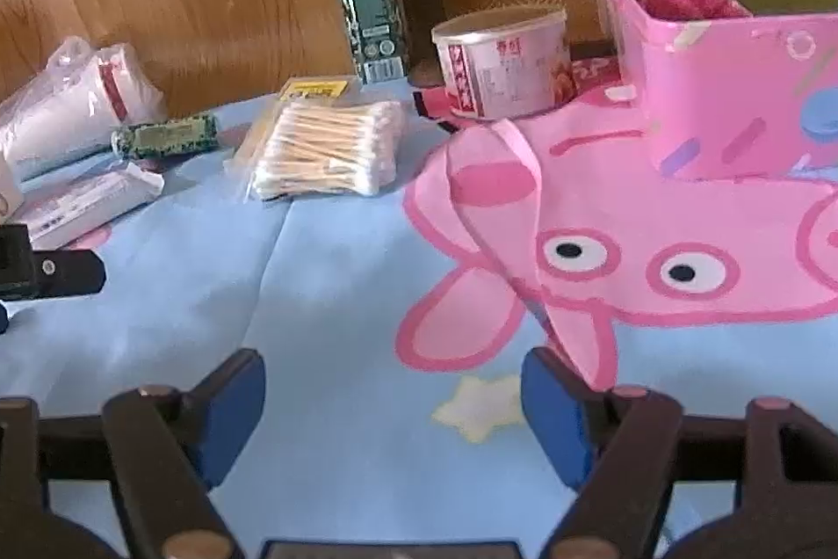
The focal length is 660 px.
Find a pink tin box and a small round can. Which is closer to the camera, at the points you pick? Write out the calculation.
Pink tin box: at (804, 83), depth ~ 23.0 cm
Small round can: at (506, 63), depth ~ 36.6 cm
Comparison: 23.0 < 36.6
Answer: pink tin box
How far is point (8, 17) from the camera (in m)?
0.624
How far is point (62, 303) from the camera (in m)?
0.301
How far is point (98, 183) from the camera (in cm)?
41.4
